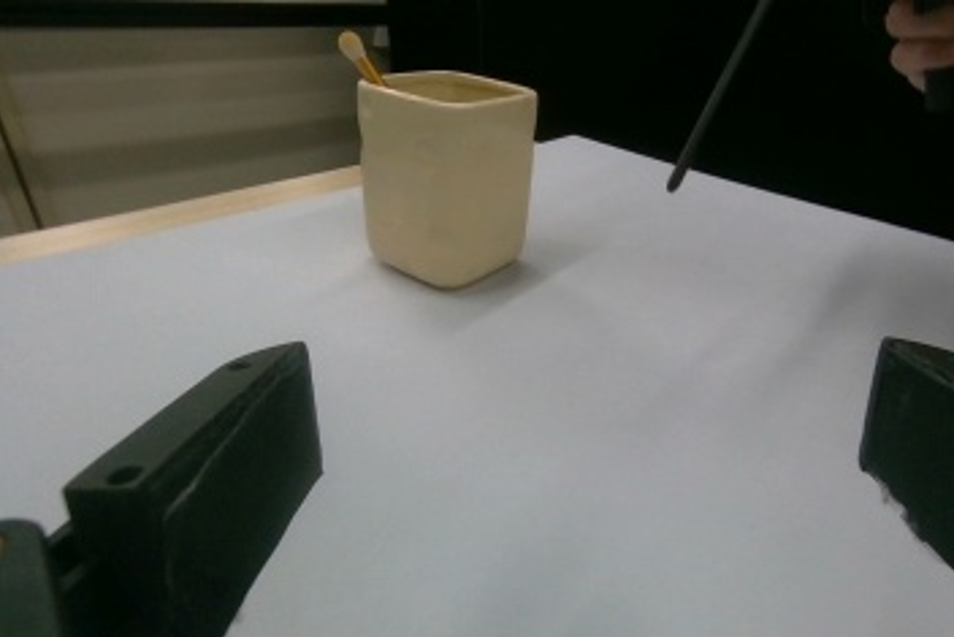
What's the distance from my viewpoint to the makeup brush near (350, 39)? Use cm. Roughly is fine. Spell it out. Thirty-one centimetres.
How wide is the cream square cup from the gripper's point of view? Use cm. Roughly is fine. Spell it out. Ten centimetres.
